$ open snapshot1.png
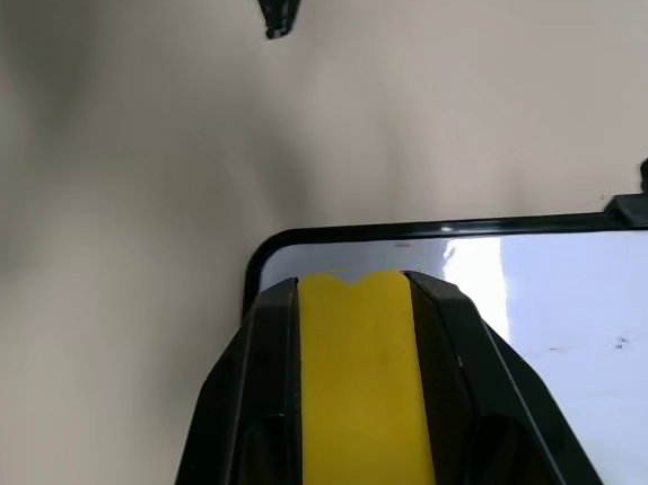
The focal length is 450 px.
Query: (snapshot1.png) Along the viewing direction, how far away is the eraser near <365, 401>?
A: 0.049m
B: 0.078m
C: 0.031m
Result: B
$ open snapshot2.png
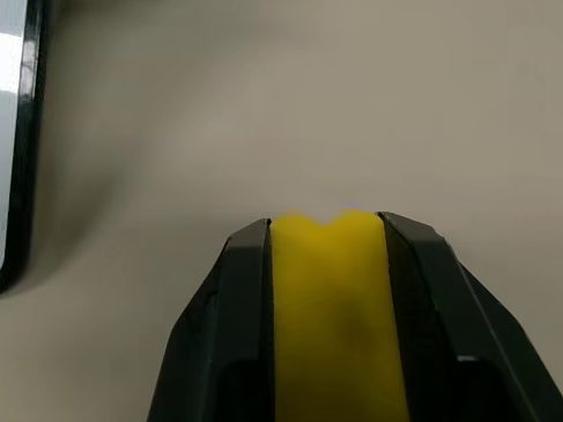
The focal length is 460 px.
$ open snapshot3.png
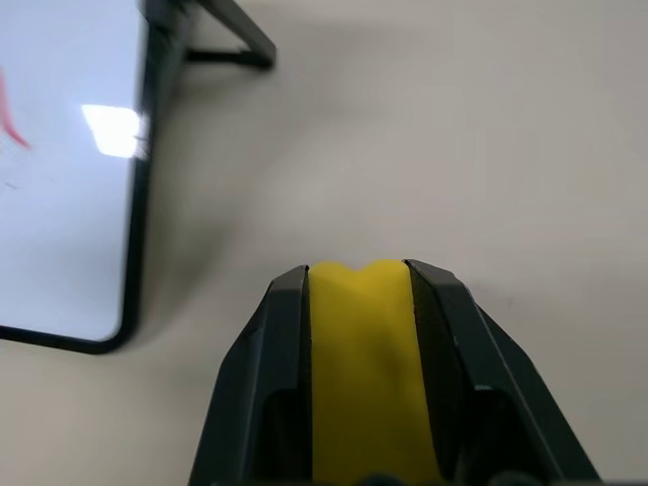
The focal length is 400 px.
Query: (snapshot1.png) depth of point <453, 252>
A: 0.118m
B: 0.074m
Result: A
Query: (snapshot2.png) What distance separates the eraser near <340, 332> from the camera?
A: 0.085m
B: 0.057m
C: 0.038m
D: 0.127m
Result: A
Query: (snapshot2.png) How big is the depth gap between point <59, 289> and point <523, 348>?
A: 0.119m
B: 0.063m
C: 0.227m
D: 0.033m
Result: D
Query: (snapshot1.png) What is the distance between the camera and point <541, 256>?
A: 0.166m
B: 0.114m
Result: B
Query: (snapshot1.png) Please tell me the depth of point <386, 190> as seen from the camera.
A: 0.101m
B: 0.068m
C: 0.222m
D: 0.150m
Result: D
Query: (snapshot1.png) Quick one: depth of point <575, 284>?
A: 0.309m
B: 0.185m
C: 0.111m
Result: C
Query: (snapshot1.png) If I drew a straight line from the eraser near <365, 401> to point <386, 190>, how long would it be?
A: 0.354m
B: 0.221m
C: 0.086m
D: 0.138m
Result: C
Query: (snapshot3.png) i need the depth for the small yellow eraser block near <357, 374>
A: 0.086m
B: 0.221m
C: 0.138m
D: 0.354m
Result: A
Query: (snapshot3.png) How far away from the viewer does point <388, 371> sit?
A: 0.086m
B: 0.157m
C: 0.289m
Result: A
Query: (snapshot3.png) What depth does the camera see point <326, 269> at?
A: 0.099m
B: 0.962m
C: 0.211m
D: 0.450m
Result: A
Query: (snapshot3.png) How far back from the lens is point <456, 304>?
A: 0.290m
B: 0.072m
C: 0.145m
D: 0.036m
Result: B
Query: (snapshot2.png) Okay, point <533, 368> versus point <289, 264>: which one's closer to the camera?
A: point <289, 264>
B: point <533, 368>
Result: B
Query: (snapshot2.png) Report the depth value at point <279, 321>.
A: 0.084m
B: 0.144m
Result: A
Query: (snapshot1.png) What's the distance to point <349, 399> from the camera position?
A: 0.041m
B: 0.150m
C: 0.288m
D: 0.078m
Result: D
